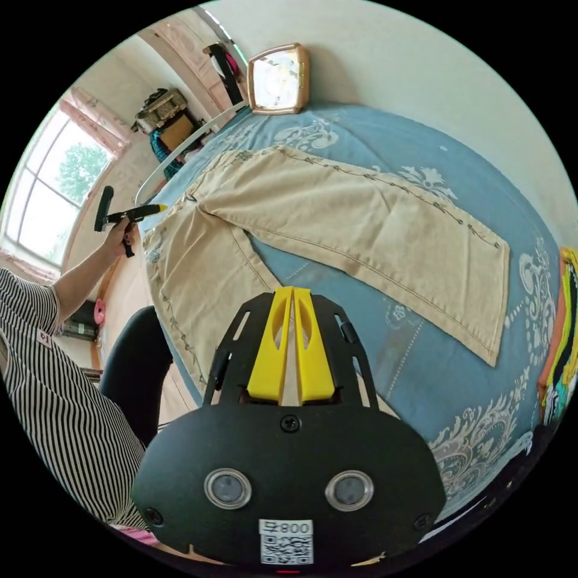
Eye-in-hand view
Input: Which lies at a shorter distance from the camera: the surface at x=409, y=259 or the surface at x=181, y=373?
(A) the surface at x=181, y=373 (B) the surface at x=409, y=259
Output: B
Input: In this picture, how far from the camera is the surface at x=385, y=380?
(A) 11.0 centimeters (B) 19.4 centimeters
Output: B
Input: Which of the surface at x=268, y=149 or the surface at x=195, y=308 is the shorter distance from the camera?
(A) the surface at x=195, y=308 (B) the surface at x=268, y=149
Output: A
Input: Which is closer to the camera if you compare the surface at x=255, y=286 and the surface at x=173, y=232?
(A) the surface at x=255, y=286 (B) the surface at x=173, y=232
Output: A
